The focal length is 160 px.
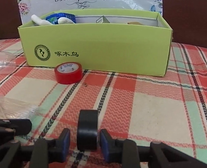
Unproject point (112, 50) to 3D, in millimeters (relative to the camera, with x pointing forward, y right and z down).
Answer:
(261, 15, -54)

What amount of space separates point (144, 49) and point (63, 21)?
14.5 cm

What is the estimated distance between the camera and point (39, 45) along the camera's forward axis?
27.8cm

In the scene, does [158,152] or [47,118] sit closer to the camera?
[158,152]

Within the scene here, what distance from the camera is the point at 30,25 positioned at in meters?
0.300

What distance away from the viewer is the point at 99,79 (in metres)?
0.264

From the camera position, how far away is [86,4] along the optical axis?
44.1 centimetres

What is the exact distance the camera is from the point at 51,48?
0.914ft

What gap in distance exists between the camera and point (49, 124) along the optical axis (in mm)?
180

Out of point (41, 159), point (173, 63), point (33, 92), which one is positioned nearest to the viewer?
point (41, 159)

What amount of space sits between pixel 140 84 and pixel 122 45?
6.7 cm

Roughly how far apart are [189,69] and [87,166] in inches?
10.69

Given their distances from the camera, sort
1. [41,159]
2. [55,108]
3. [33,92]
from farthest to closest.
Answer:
1. [33,92]
2. [55,108]
3. [41,159]

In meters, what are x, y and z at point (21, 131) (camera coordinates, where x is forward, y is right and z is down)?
(0.153, -0.088, 0.051)

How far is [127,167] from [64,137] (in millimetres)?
55

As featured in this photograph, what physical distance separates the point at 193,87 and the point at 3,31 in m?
0.684

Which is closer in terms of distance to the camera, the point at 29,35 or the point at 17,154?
the point at 17,154

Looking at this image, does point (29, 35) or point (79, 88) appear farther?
point (29, 35)

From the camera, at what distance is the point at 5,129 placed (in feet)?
0.366

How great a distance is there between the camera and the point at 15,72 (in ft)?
0.985

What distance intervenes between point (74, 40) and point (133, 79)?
4.62 inches

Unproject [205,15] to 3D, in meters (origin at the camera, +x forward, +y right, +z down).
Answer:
(0.369, 0.303, -0.201)

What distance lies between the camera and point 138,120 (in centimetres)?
18.6
